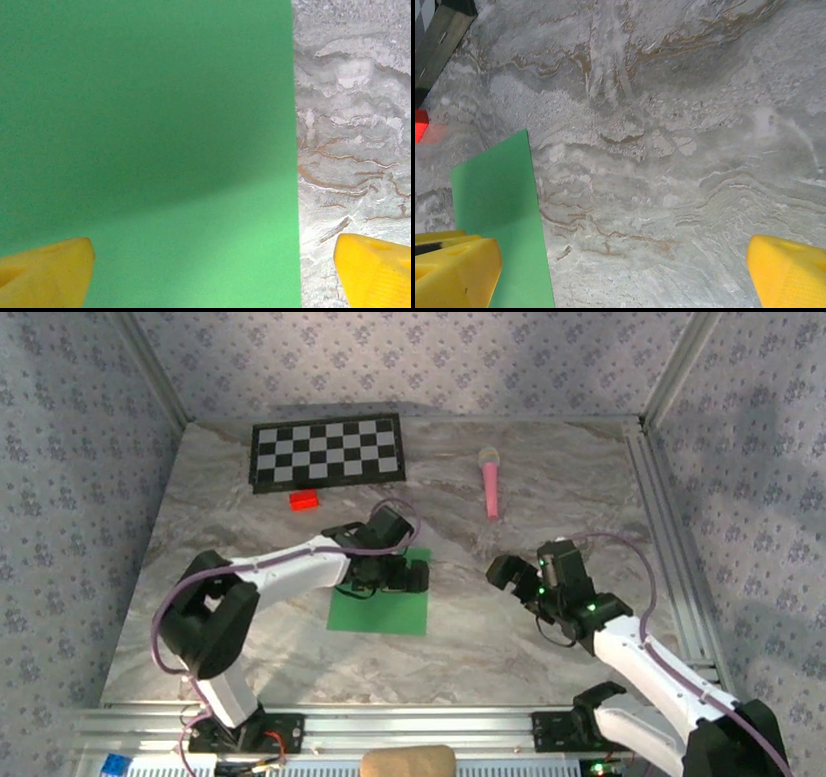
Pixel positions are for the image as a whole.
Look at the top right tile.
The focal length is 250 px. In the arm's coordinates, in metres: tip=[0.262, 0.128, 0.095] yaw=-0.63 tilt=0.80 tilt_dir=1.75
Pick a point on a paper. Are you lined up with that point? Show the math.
Paper: at (498, 204)
Where the gripper would land if lowered vertically: (700, 216)
Gap right in the image ≈ -0.236 m
Gap up in the image ≈ -0.006 m (measured parallel to the ground, though from here the point appears above the landing spot)
Image right, in the arm's axes = (cos(yaw), sin(yaw)) = (cos(-0.63), sin(-0.63)) = (0.808, -0.589)
Image up, in the arm's axes = (-sin(yaw), cos(yaw)) = (0.589, 0.808)
Move = gap right * image right + gap up * image up = -0.236 * (0.808, -0.589) + (-0.006) * (0.589, 0.808) = (-0.194, 0.134) m
Target = tip + move = (0.262, 0.128) + (-0.194, 0.134) = (0.068, 0.262) m
Distance to move = sqrt((-0.194)^2 + 0.134^2) = 0.236 m
Lined up (within 0.02 m)? 0.236 >= 0.02, so no
